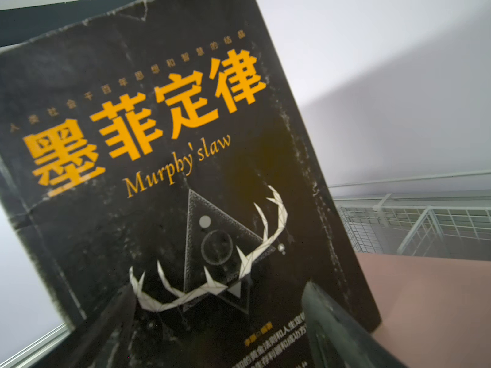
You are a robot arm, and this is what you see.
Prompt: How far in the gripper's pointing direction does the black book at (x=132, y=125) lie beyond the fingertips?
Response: Along the tool axis, the black book sits beyond the tool tip by 1.9 in.

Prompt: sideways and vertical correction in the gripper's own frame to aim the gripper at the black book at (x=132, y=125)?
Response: The alignment correction needed for the black book at (x=132, y=125) in the gripper's frame is 1.7 in to the left and 2.4 in up.

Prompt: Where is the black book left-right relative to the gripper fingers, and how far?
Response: The left/right gap between the gripper fingers and the black book measures 1.7 in to the left.

